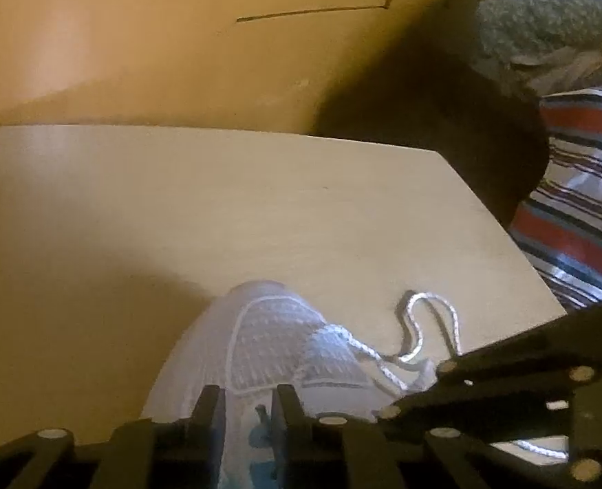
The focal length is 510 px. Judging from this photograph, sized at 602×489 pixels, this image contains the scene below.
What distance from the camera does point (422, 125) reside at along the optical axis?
130.0 cm

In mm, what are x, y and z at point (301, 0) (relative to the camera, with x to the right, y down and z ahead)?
(7, -325, 640)

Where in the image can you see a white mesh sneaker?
(265, 344)

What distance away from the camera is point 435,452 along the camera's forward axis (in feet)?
0.278

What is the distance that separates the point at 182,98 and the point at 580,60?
0.816 metres

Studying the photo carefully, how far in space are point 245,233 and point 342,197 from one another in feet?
0.346

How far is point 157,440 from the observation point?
92 millimetres

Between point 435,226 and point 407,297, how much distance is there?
0.358 ft

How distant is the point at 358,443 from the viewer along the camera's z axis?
9.0cm

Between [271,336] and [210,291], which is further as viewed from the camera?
[210,291]

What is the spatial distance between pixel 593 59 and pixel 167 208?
93.5 cm

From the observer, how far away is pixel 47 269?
0.867 feet

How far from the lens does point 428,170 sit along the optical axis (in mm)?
514

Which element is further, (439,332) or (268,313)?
(439,332)

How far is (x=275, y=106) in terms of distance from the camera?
0.758 meters

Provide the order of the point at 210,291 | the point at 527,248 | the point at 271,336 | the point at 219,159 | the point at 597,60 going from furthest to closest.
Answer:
1. the point at 597,60
2. the point at 527,248
3. the point at 219,159
4. the point at 210,291
5. the point at 271,336

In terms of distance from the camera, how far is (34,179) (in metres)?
0.316

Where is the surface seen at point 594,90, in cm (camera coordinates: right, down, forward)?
(36.3, -19.3, 54.7)
